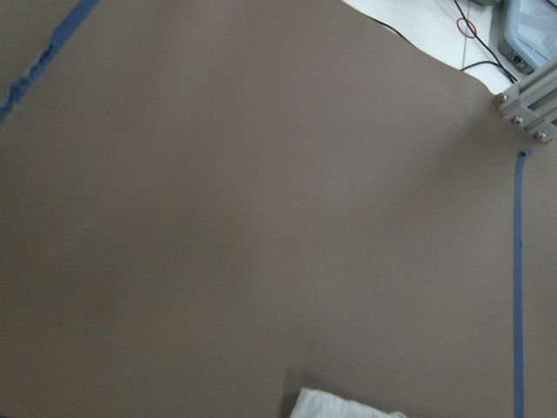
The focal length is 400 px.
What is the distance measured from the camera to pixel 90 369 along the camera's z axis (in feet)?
0.678

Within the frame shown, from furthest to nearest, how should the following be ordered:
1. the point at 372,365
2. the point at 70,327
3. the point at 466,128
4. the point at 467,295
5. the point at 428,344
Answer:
the point at 466,128 → the point at 467,295 → the point at 428,344 → the point at 372,365 → the point at 70,327

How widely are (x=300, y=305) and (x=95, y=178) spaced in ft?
0.490

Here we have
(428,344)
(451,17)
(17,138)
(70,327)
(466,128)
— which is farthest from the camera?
(451,17)

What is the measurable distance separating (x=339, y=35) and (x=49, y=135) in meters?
0.265

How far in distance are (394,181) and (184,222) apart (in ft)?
0.582

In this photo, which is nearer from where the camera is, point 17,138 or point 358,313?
point 17,138

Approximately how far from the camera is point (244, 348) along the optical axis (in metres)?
0.239

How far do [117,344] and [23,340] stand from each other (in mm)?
44

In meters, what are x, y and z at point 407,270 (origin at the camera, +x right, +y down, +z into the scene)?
(0.097, 0.044, 0.305)

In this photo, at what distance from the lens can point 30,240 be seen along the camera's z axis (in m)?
0.218

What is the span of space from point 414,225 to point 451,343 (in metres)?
0.091

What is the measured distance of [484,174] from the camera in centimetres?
38.0

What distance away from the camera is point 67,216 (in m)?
0.230

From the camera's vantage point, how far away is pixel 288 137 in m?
0.311

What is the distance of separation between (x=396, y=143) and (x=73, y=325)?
279 millimetres

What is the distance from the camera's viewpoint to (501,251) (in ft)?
1.153

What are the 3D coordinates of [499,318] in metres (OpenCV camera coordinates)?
(0.175, 0.085, 0.321)

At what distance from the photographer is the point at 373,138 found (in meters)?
0.344

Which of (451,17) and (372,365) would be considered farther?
(451,17)

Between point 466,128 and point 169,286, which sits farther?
point 466,128

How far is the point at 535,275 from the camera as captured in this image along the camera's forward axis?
1.166 ft

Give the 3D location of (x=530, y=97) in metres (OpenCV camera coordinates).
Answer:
(0.244, -0.111, 0.391)
